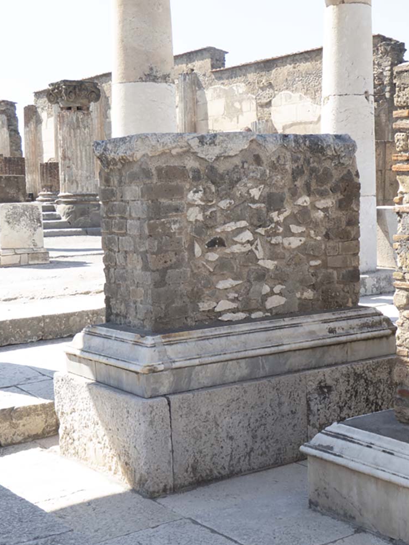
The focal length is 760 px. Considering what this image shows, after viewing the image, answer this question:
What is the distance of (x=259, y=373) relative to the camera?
389 cm

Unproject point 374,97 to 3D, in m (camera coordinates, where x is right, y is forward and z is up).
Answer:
(3.61, 16.15, 3.71)

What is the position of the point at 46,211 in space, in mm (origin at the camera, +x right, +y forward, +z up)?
(-3795, 18264, 1460)

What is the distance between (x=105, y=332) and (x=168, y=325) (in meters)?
0.36

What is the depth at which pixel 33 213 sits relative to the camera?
11593 millimetres

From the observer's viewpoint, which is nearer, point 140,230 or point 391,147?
point 140,230

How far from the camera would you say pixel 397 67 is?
125 inches

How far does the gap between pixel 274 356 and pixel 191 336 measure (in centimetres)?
47

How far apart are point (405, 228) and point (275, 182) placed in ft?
3.75

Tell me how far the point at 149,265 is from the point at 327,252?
44.9 inches

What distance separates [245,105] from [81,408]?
16375 millimetres

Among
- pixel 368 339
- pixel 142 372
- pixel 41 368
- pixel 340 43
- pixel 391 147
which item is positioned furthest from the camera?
pixel 391 147

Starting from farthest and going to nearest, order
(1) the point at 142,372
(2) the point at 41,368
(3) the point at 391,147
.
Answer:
(3) the point at 391,147 → (2) the point at 41,368 → (1) the point at 142,372

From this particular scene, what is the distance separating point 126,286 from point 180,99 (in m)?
18.1

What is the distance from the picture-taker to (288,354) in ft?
13.1

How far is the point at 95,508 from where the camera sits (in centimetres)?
340

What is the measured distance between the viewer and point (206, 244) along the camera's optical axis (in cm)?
396

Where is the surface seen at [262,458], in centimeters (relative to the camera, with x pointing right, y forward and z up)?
(30, 387, -94)

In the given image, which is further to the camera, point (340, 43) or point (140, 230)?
point (340, 43)

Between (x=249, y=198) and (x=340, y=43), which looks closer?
(x=249, y=198)

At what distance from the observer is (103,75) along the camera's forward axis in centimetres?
2532

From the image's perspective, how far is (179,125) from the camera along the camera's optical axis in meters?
21.5

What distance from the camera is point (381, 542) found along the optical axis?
291cm
